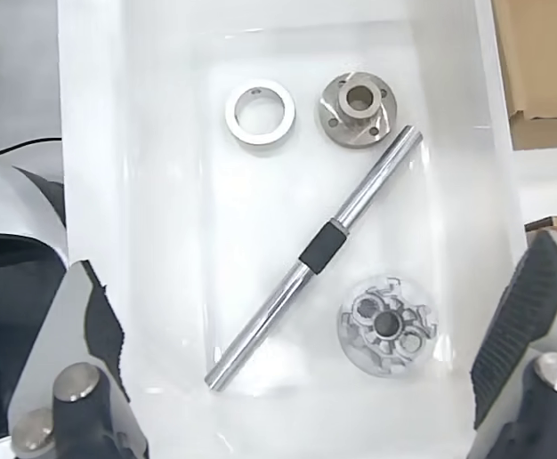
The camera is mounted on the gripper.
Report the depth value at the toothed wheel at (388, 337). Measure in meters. Approximately 0.24 meters.
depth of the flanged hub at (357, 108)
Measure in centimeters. 31 centimeters or so.
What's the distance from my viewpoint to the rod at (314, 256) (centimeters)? It's 29 centimeters away.
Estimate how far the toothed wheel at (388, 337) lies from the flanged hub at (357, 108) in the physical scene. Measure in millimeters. I get 163 millimeters.
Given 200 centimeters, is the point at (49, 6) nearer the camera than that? Yes
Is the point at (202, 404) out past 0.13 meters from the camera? Yes
